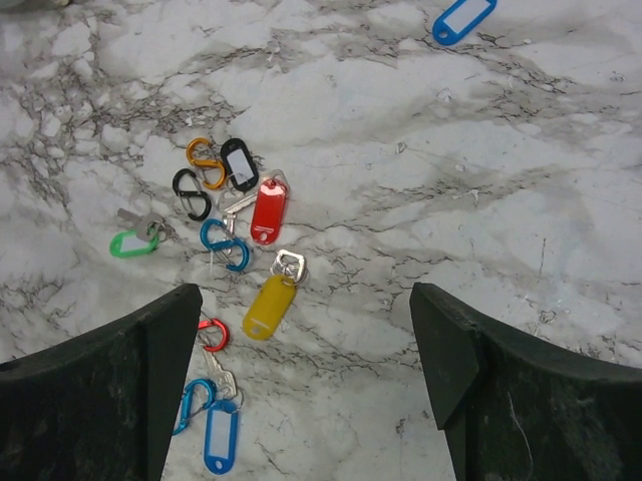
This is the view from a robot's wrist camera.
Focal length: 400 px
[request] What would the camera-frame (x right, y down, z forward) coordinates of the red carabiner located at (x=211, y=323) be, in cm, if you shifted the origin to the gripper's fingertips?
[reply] (-7.4, 4.0, 13.6)
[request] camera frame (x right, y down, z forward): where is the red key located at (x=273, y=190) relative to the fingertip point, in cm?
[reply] (-2.9, -5.6, 13.9)
